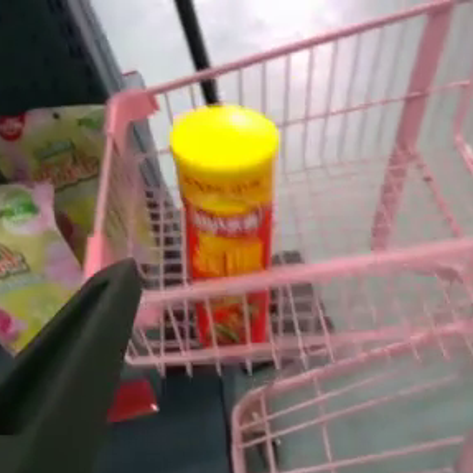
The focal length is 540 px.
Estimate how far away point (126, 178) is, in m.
0.537
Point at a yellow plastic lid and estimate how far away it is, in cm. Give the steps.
Location: (223, 137)
Opposite edges: (170, 140), (277, 140)
Span in the image = 277 - 170 = 107 px
Real span ≈ 6.7 cm
Depth = focal length · real span / span in the image = 540 · 6.7 / 107 = 33.8 cm
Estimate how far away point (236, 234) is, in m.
0.371
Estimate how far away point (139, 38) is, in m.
2.074
